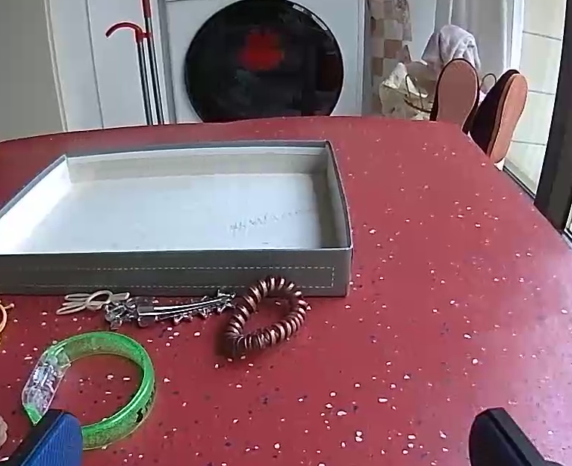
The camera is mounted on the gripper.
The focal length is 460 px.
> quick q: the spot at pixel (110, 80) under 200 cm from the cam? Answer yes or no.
Yes
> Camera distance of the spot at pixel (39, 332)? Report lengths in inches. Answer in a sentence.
From where the picture was taken, the spot at pixel (39, 332) is about 10.6 in away.
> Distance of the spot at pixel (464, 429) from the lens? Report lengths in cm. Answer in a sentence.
From where the picture was taken, the spot at pixel (464, 429) is about 20.2 cm away.
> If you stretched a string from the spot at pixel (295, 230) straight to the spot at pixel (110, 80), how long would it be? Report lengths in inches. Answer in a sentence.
The distance of the spot at pixel (295, 230) from the spot at pixel (110, 80) is about 51.1 in.
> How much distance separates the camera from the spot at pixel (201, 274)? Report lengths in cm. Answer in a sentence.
The spot at pixel (201, 274) is at a depth of 29.2 cm.
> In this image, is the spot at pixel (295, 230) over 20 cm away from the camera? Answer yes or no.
Yes
